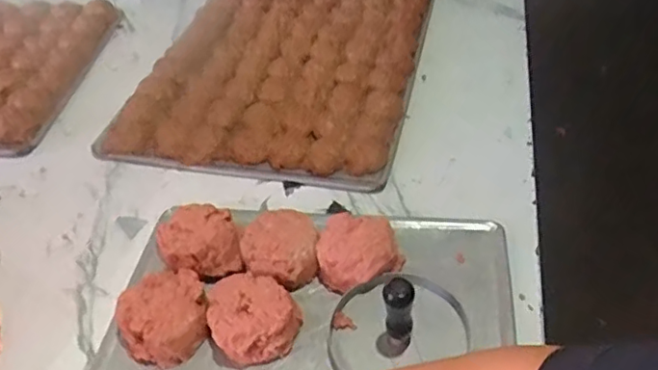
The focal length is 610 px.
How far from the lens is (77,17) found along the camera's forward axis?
866 millimetres

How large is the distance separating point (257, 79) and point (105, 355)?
1.218 ft

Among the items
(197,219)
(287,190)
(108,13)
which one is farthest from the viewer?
(108,13)

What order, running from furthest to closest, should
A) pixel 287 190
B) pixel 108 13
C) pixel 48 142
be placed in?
1. pixel 108 13
2. pixel 48 142
3. pixel 287 190

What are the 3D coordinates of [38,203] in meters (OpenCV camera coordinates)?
(-0.297, 0.019, 0.638)

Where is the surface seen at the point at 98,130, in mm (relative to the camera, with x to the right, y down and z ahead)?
(-257, -61, 695)

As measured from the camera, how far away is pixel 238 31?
82.0 centimetres

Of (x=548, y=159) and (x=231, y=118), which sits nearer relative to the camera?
(x=548, y=159)

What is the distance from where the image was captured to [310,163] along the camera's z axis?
63.5 centimetres

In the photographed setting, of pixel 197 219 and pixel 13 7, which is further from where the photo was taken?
pixel 13 7

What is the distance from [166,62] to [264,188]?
10.17 inches

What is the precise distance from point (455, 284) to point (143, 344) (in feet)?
0.836

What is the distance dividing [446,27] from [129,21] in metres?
0.467

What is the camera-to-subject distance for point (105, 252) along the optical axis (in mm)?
583

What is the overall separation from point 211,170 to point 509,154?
1.024 feet

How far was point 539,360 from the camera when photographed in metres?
0.291

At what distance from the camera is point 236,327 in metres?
0.474

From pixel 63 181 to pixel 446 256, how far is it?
40.7cm

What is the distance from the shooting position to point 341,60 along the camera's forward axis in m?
0.740

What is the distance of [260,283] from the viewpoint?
1.639 ft

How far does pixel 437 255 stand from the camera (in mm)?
539

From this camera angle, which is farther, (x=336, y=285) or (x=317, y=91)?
(x=317, y=91)

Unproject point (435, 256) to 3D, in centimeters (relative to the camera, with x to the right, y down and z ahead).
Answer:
(9.5, 6.4, 53.8)
